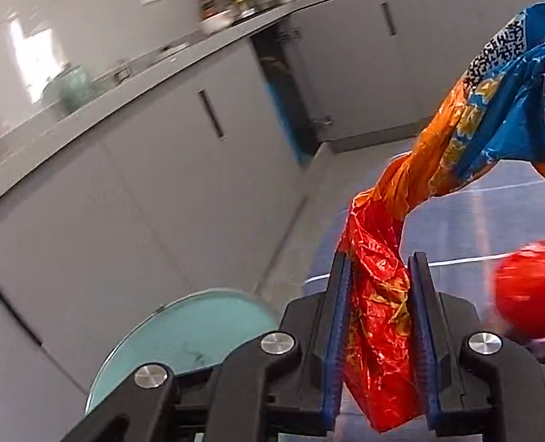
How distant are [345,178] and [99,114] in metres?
1.214

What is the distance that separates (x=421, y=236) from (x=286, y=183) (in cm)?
124.5

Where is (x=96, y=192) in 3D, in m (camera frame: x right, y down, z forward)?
(-0.370, -0.047, 0.806)

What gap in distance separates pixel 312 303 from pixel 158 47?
1941 mm

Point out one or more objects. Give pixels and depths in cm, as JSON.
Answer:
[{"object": "round light green bin", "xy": [181, 343], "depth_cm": 43.8}]

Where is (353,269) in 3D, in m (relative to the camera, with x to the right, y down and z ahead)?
(0.023, 0.014, 0.116)

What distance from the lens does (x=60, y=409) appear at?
2.105 ft

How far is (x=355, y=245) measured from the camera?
0.118m

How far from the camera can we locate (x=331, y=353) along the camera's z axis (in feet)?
0.267

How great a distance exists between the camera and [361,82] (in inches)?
70.01

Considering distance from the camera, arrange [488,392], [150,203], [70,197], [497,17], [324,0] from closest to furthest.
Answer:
[488,392]
[70,197]
[150,203]
[497,17]
[324,0]

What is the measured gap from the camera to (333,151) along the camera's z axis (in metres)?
2.032

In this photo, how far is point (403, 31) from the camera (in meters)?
1.566

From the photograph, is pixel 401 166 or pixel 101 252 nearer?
pixel 401 166

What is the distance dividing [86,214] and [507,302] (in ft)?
2.571

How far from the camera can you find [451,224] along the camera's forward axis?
319mm

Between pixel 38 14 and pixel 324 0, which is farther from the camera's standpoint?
pixel 324 0

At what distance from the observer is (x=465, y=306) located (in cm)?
9.0
